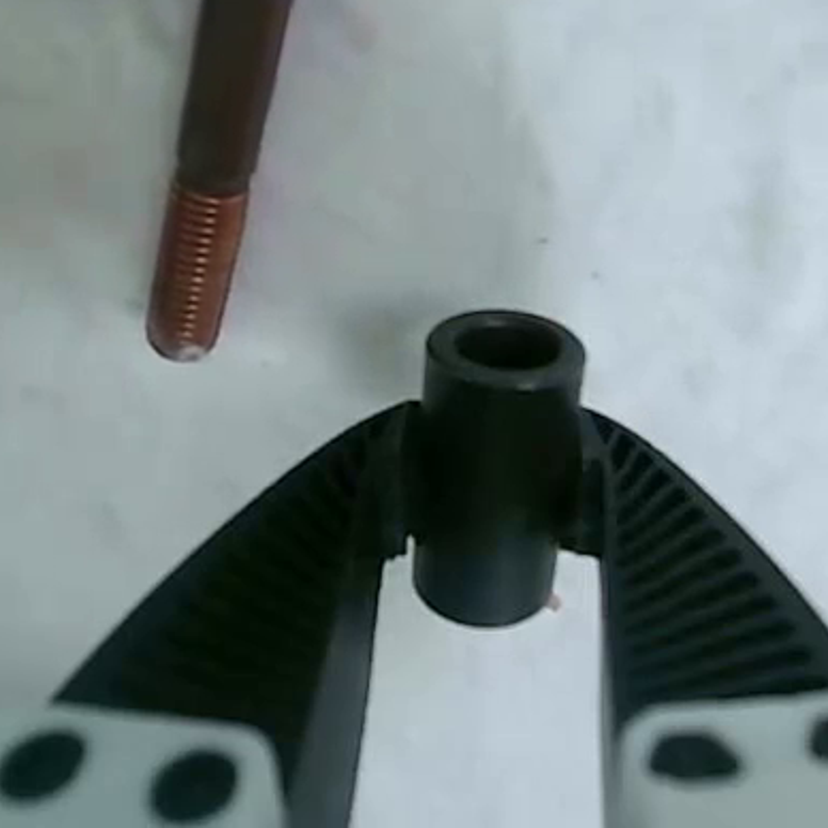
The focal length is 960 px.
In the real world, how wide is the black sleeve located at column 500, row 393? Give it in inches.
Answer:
0.8
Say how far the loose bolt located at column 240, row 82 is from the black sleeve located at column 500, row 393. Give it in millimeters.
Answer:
48
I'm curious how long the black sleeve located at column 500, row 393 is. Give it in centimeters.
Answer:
4.2
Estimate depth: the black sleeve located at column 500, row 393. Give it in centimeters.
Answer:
11.2
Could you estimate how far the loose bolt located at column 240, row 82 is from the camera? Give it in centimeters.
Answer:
11.5
